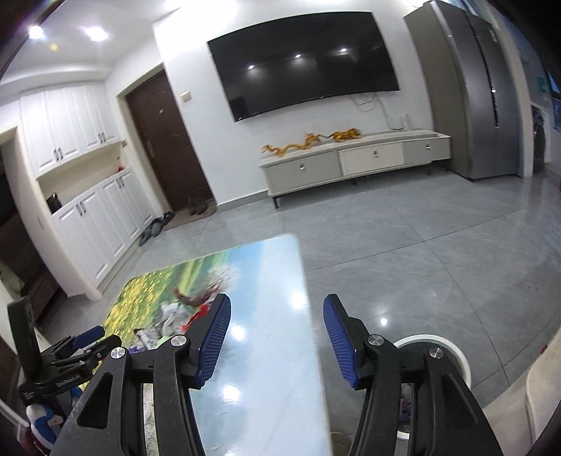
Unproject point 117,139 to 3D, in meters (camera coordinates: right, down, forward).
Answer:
(-2.094, -1.380, 1.992)

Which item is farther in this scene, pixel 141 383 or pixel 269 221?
pixel 269 221

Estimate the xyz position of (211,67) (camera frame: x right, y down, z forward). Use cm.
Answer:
(-59.4, -159.6, 139.6)

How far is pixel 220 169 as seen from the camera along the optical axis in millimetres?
1979

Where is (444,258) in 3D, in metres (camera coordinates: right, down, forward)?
(0.853, 0.070, 0.857)

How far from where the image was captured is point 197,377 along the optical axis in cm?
6.8

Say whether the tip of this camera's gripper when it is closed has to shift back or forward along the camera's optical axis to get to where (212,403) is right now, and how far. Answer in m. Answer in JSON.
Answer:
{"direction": "forward", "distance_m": 0.111}

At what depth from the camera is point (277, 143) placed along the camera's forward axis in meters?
1.812

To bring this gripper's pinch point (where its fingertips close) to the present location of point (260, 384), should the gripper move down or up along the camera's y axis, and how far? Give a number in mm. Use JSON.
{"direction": "down", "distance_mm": 158}

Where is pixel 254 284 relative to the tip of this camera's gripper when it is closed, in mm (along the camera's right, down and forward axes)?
(-48, 44, 304)

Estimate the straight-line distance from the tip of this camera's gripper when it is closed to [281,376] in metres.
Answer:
0.194

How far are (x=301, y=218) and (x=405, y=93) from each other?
65.67 inches

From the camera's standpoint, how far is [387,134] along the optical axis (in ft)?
5.217

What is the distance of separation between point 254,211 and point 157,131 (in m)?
1.833

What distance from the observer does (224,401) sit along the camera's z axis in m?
0.241

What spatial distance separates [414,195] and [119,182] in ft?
10.098

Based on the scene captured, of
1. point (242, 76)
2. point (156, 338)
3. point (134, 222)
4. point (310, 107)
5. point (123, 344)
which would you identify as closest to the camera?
point (156, 338)

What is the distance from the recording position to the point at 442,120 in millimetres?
1379

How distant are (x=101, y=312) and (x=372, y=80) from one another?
3.132 metres

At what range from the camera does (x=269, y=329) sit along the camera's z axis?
1.087ft

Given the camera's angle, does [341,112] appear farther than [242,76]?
Yes

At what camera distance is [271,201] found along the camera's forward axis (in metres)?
2.032

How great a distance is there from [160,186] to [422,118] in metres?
3.354

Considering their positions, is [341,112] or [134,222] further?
[134,222]

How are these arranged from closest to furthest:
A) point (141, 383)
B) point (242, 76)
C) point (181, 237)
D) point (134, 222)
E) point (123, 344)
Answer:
point (141, 383) < point (123, 344) < point (242, 76) < point (181, 237) < point (134, 222)

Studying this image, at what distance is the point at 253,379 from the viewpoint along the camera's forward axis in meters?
0.264

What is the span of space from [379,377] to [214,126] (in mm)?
2113
